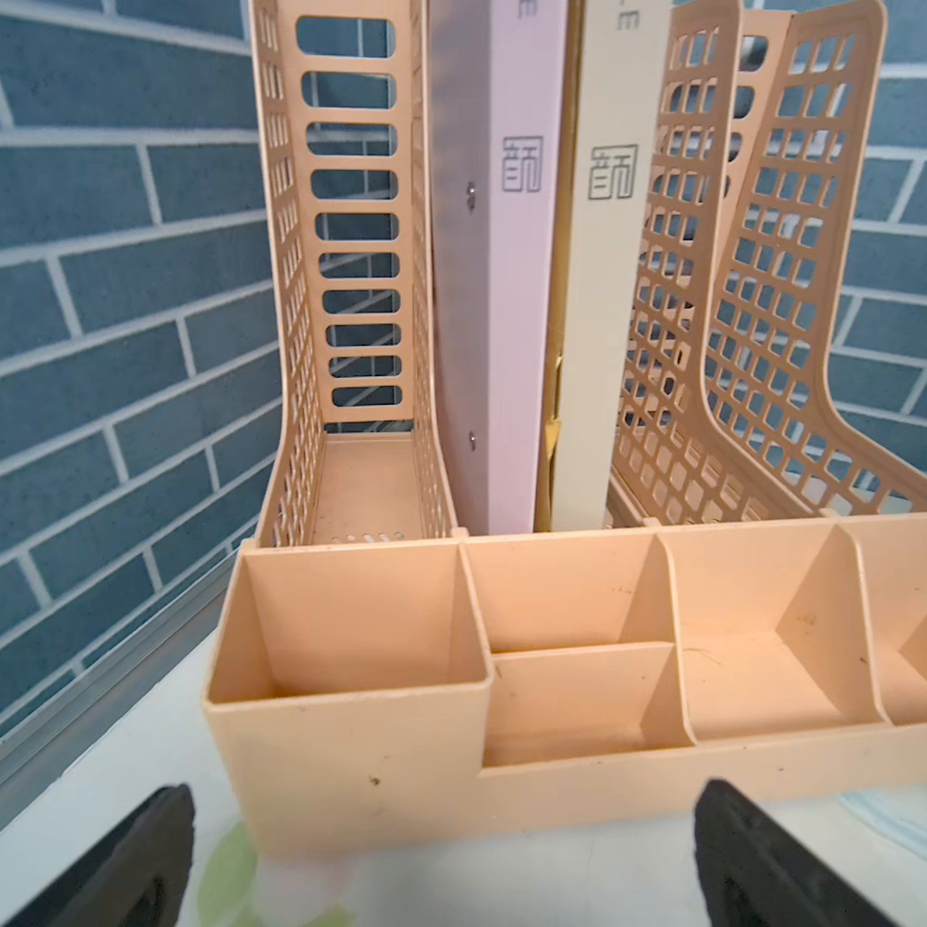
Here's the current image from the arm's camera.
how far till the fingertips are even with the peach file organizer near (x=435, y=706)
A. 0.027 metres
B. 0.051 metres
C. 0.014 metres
B. 0.051 metres

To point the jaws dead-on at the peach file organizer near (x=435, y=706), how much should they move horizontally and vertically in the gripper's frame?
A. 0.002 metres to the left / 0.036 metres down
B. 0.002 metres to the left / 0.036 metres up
A. 0.002 metres to the left / 0.036 metres down

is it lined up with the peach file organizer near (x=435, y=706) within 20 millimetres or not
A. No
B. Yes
A. No

